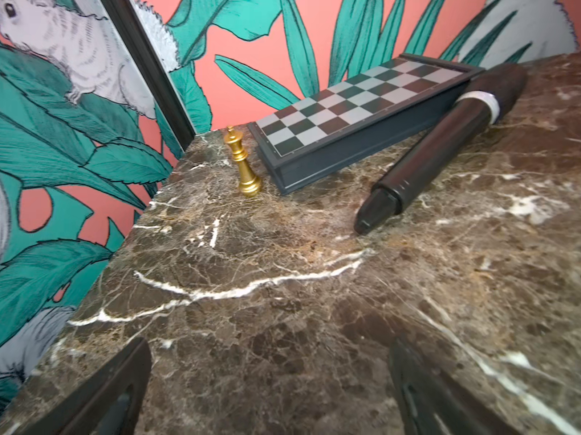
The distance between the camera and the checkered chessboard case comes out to 27.4 cm.
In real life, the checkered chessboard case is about 25.5 cm long.
